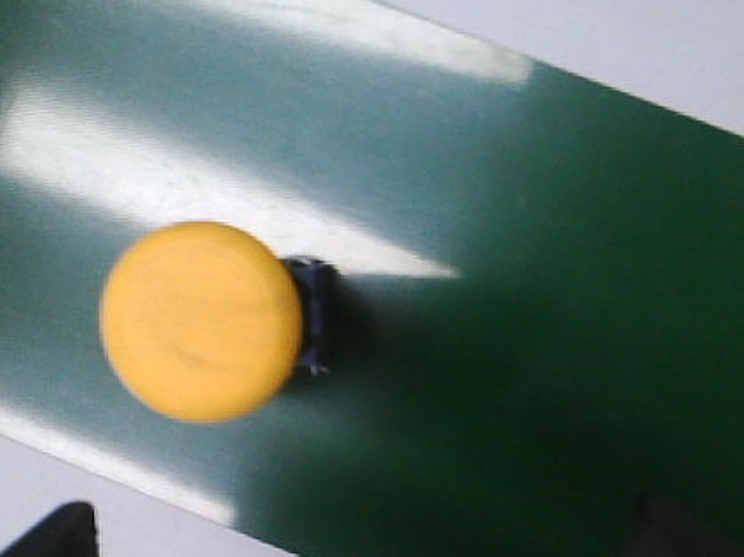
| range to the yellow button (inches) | 6 |
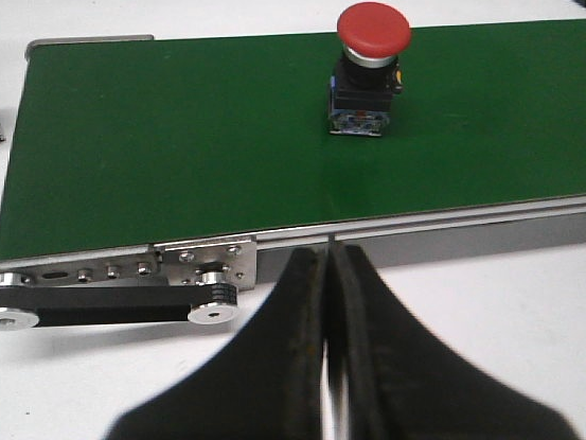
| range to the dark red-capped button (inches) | 10 |
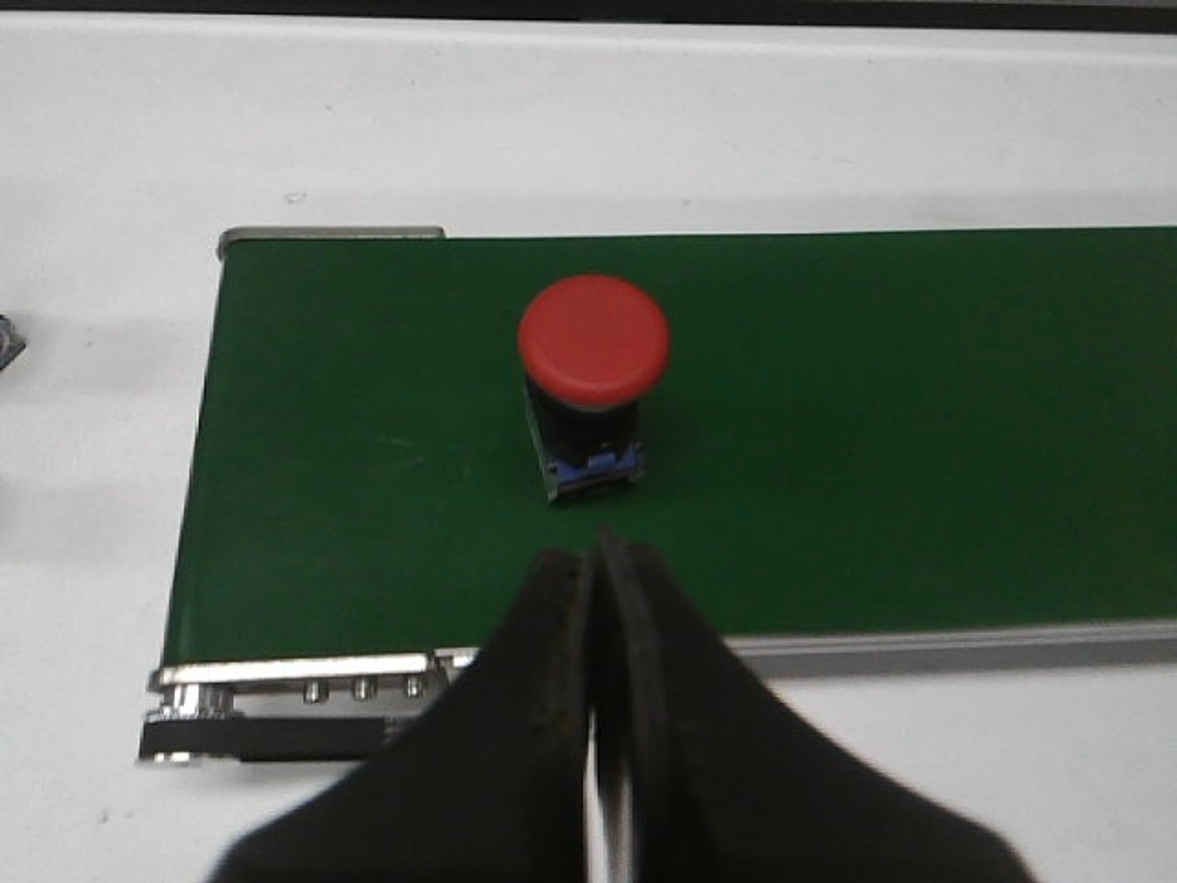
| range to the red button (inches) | 9 |
